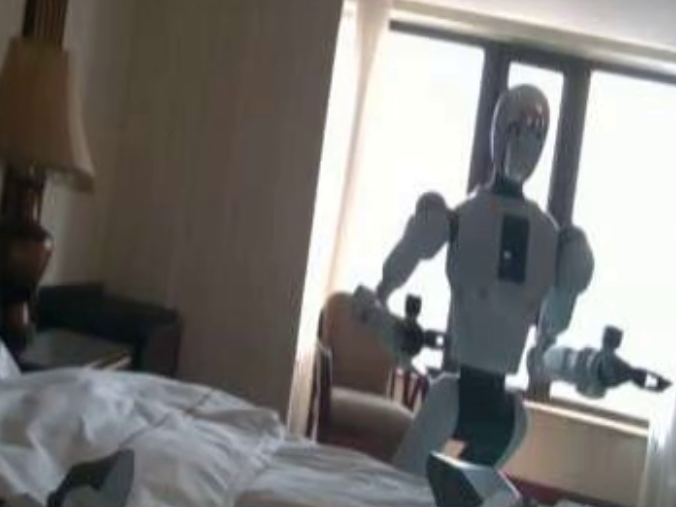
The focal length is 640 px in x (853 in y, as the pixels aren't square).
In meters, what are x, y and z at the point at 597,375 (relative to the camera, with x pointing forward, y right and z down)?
(1.763, 0.674, 0.242)

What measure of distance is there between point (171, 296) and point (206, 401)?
1.979m

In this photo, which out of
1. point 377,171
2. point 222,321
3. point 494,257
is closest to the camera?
point 494,257

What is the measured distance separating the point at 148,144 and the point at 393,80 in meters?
2.000

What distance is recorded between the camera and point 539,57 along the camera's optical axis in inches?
188.74

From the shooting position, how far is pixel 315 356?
361.8cm

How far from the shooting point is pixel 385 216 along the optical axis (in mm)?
4576

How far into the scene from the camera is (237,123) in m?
3.513

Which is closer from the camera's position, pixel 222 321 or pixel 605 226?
pixel 222 321

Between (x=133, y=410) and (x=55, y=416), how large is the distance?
22.4 cm

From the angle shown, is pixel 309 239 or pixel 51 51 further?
pixel 309 239

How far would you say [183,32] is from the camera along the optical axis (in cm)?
350.0

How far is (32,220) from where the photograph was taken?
6.478ft

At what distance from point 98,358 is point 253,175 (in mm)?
1651

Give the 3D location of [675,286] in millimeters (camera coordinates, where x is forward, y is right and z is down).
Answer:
(4731, 2318, 174)

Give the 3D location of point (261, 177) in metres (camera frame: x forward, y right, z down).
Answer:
(3.504, -0.433, -0.318)

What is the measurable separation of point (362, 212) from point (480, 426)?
2.735 meters

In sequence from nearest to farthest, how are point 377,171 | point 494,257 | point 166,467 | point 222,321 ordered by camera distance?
point 166,467 → point 494,257 → point 222,321 → point 377,171

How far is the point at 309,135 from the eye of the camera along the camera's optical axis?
3.549 metres

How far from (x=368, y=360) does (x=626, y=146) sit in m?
2.400

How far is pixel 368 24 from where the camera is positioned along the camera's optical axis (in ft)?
14.941

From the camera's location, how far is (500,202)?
74.95 inches
